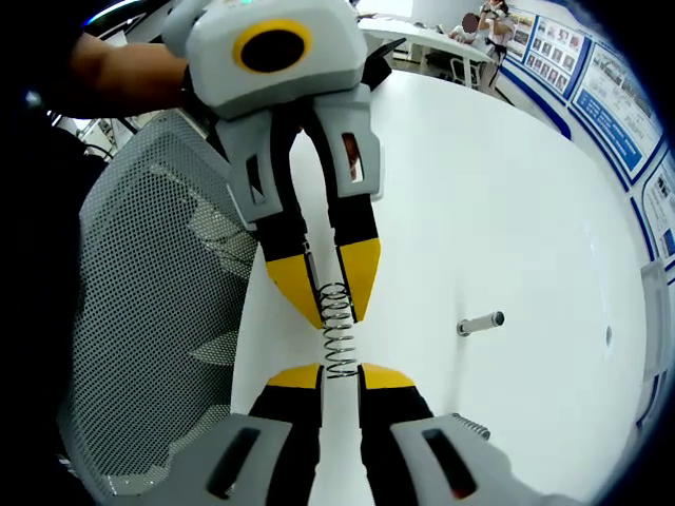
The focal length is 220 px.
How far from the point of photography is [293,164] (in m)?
0.266

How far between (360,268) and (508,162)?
1.237ft

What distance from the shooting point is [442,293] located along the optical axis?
0.649 ft

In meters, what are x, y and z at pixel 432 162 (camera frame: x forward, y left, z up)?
(0.268, -0.126, 0.136)

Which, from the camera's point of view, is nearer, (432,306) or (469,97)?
(432,306)

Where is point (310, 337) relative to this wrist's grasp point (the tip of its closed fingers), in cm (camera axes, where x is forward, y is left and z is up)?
(5.9, 3.1, -0.5)

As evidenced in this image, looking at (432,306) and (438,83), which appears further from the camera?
(438,83)

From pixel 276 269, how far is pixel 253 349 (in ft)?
0.368

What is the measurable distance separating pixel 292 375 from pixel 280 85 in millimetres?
127

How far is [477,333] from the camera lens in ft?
0.592

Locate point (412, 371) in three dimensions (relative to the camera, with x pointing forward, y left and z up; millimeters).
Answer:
(171, -62, -97)

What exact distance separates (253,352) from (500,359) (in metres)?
0.242

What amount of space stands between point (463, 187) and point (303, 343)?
0.267m

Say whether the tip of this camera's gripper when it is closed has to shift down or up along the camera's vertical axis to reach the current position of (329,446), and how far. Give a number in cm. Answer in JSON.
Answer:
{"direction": "down", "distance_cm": 9.9}

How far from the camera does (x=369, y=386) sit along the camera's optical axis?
80mm

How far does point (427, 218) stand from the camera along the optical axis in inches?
9.09

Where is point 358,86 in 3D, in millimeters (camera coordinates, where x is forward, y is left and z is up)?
(91, -9, 92)

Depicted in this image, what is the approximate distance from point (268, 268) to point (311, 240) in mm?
113

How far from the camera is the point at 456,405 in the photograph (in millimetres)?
154

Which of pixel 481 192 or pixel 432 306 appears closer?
pixel 432 306

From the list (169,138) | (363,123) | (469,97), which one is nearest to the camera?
(363,123)

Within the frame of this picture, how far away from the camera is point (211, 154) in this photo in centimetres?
17.1

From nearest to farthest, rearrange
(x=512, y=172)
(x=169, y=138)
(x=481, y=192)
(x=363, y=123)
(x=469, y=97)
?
(x=363, y=123) < (x=169, y=138) < (x=481, y=192) < (x=512, y=172) < (x=469, y=97)

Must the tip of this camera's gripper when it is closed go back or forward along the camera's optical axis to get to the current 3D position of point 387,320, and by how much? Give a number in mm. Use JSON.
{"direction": "forward", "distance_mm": 64}

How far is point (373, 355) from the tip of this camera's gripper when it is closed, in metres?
0.059

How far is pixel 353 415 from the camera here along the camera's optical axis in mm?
156

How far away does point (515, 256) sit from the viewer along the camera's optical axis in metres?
0.212
